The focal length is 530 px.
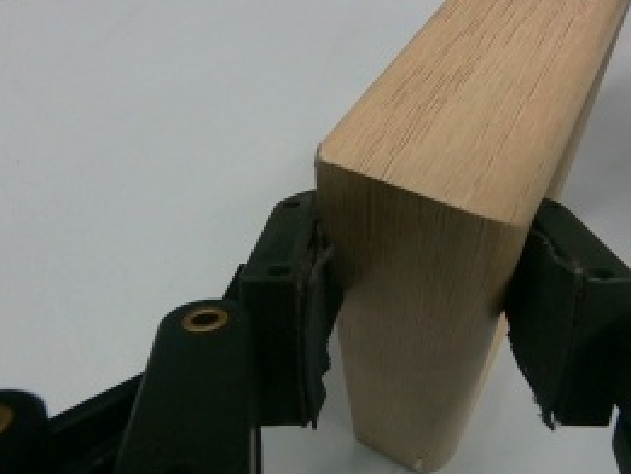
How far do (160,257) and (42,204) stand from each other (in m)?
0.062

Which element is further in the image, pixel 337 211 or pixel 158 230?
pixel 158 230

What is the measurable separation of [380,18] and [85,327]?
0.231 metres

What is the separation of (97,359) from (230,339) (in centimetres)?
13.8

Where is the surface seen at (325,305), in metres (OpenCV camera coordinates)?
(0.002, 0.011, 0.086)

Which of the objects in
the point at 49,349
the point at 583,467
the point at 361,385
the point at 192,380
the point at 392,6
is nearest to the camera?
the point at 192,380

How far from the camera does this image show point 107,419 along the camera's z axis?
69mm

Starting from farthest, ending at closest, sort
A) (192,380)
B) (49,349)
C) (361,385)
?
(49,349)
(361,385)
(192,380)

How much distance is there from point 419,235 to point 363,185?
11mm

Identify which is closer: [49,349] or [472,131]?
[472,131]

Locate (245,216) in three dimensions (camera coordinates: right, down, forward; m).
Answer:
(-0.028, -0.009, 0.223)

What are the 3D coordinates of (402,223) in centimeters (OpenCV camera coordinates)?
(1.3, -0.2, 7.5)

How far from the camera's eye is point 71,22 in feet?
1.037

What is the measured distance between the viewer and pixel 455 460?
160 mm

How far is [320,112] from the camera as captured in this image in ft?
0.851

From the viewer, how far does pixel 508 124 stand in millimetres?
78

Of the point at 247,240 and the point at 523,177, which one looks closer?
the point at 523,177

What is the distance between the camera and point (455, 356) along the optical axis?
0.092 meters

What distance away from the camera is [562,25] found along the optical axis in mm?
94

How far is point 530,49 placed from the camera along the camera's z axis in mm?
90

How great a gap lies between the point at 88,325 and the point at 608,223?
20.7 centimetres

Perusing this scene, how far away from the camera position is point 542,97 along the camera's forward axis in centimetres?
8.2

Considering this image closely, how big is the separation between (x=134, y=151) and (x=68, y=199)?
3.5cm
